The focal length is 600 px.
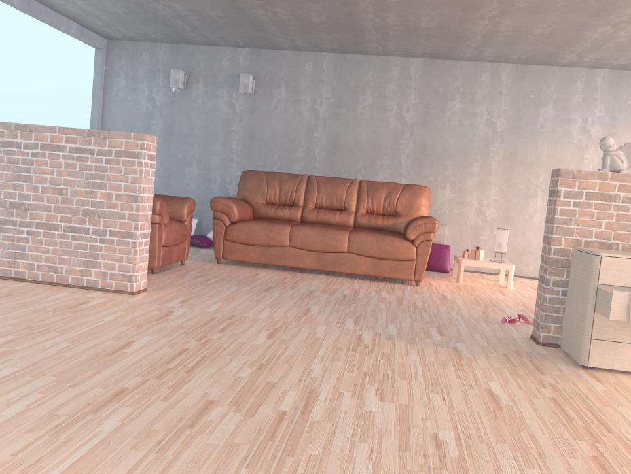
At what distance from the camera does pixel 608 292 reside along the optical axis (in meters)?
2.97

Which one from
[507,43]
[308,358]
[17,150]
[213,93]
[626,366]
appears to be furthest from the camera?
[213,93]

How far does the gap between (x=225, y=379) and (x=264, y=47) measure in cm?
566

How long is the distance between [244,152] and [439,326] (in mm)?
4296

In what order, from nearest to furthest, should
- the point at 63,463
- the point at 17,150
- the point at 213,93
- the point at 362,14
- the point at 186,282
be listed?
1. the point at 63,463
2. the point at 17,150
3. the point at 186,282
4. the point at 362,14
5. the point at 213,93

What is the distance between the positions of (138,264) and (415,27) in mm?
3646

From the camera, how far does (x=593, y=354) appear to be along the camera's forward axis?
3.15m

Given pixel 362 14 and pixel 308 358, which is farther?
pixel 362 14

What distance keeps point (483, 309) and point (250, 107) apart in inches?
162

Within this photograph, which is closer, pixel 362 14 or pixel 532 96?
pixel 362 14

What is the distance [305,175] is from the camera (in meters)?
6.52

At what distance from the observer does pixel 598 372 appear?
3130 mm

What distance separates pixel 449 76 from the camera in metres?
7.12

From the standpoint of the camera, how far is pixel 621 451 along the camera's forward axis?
209 cm

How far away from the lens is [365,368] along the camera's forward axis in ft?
9.12

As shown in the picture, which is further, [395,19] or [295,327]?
[395,19]

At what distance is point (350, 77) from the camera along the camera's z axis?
7278mm

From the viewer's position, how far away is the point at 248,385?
2.38 meters

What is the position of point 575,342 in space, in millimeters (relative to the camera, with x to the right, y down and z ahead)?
(1405, 569, 3284)

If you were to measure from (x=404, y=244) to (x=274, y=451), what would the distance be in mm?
3922

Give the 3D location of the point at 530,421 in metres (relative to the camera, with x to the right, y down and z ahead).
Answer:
(0.81, 0.70, 2.30)

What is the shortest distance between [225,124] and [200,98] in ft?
1.51

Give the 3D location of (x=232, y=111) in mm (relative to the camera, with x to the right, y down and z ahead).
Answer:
(-1036, -1561, 7496)
